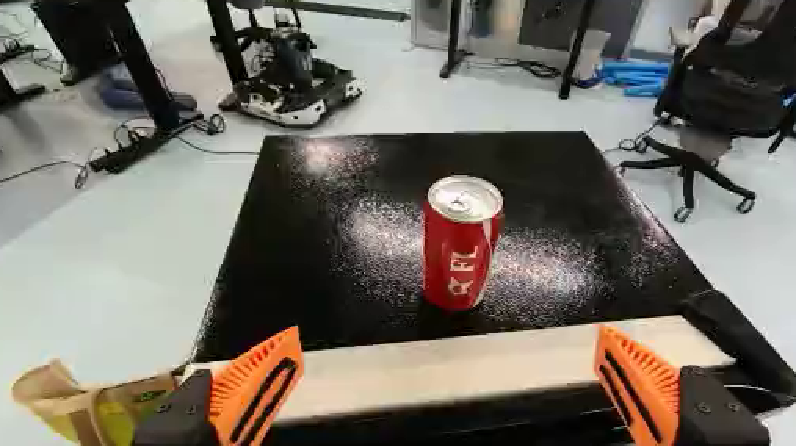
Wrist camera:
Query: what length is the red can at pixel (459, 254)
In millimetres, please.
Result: ~118 mm
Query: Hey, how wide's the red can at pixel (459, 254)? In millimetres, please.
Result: ~59 mm
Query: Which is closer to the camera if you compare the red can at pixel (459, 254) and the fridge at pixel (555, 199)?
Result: the red can
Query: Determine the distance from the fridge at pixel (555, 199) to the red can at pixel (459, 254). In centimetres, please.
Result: ~22.1 cm
